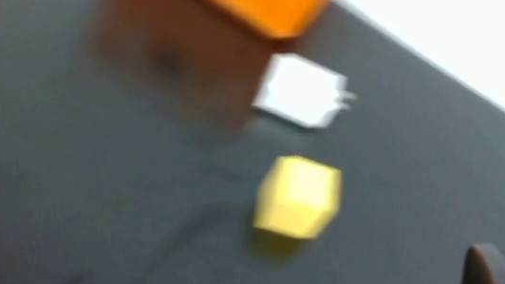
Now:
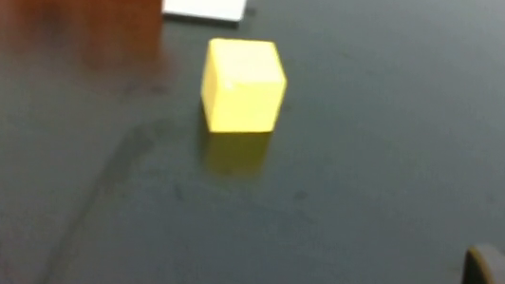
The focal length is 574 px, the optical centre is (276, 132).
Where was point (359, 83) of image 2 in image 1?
[393, 215]
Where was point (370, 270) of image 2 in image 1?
out of view
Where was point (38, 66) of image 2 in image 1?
[152, 128]
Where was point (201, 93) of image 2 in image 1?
[264, 187]
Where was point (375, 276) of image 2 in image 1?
out of view
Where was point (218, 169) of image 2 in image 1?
[256, 260]
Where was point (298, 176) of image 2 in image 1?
out of view
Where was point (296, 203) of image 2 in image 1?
out of view
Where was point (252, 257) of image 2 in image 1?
out of view
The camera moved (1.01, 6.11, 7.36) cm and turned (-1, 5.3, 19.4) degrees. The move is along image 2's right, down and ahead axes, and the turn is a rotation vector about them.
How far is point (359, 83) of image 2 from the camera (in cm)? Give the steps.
Match in image 1: (393, 215)
Lens distortion: small
Without the rotation = (393, 215) rotated by (1, -5.3, -19.4) degrees = (358, 170)
Parallax in y = 170 − 83 = 87 px
Pixels from centre = 170 − 132 = 38 px
Depth = (focal length × move down − pixels from centre × move ahead) / parallax = (574 × 6.11 − 38 × 7.36) / 87 = (3507.14 − 279.68) / 87 = 3227.46 / 87 = 37.1 cm
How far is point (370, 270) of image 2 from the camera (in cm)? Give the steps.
Match in image 1: out of view, so can't triangulate
Depth by eye ≈ 26.4 cm
